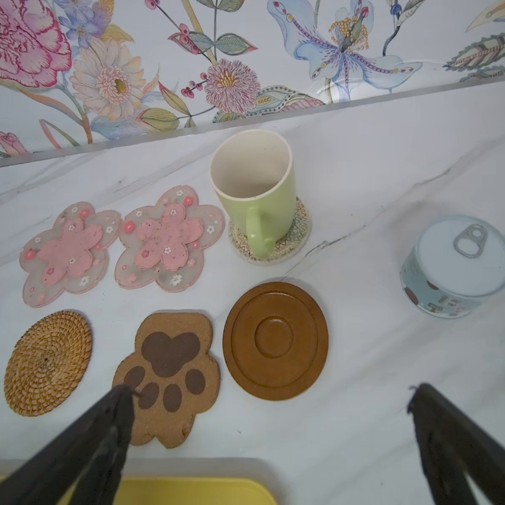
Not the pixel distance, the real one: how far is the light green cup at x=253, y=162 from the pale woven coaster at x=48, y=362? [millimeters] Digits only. 320
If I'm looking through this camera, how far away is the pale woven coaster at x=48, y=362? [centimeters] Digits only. 32.8
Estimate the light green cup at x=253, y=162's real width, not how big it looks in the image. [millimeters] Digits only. 70
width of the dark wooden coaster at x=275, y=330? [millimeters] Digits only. 107
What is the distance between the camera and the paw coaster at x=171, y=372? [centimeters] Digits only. 29.5
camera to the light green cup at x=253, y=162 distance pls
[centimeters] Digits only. 30.2
